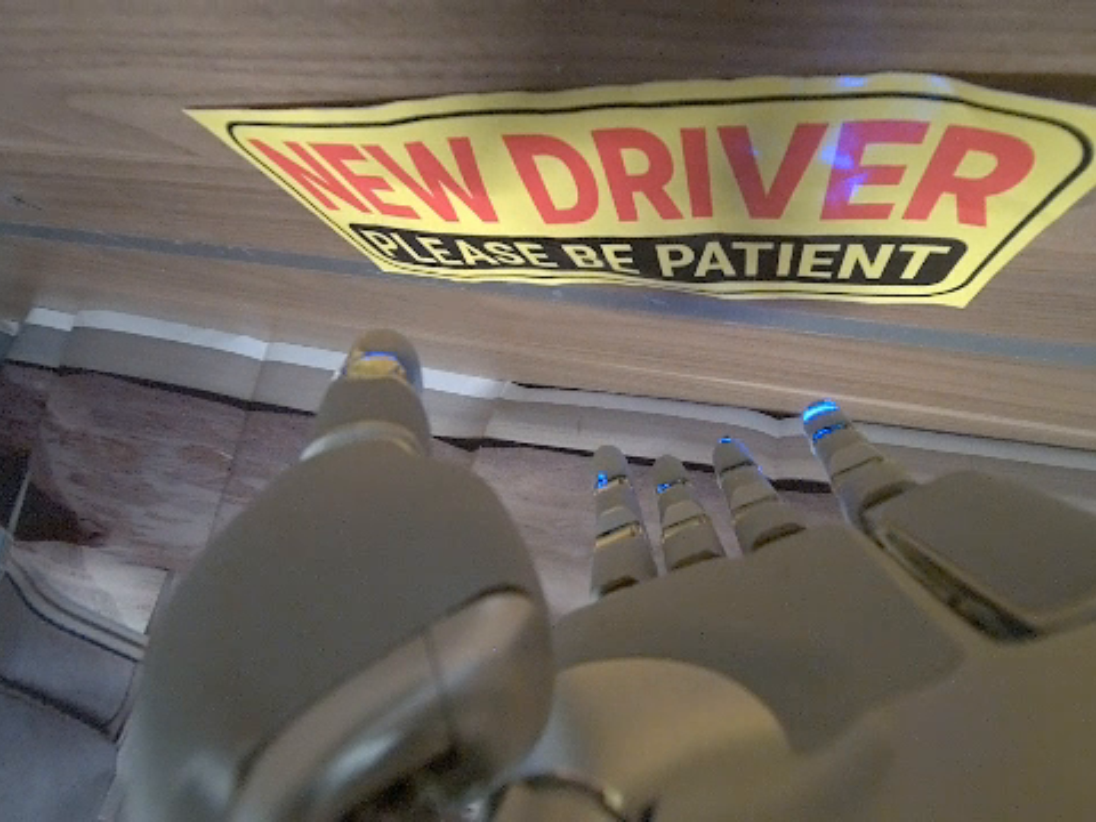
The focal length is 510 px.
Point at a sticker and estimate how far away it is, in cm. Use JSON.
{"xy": [864, 190], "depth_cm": 14.5}
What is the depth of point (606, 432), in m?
0.392
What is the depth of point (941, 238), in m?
0.157
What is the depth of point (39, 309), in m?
0.523
